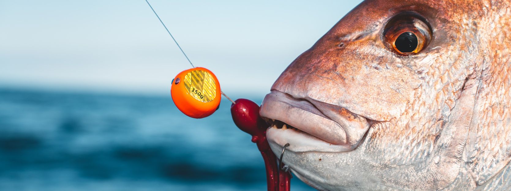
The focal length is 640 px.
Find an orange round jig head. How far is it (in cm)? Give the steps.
Position in the image: (196, 92)
Edges: (180, 72), (212, 113)
Apparent size = √((212 - 180)² + (113 - 72)²) = 52 px
True size ≈ 3.0 cm
Distance from the camera = focal length · true size / apparent size = 640 · 3.0 / 52 = 36.9 cm
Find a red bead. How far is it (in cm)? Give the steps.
Position in the image: (247, 116)
Edges: (235, 100), (260, 134)
Apparent size = √((260 - 235)² + (134 - 100)²) = 42 px
True size ≈ 2.5 cm
Distance from the camera = focal length · true size / apparent size = 640 · 2.5 / 42 = 38.1 cm
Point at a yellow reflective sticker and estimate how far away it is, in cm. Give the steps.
Position in the image: (201, 86)
Edges: (188, 73), (213, 98)
Apparent size = √((213 - 188)² + (98 - 73)²) = 35 px
True size ≈ 2.1 cm
Distance from the camera = focal length · true size / apparent size = 640 · 2.1 / 35 = 38.4 cm
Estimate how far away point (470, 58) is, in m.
0.329
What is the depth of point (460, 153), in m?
0.327
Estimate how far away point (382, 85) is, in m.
0.328
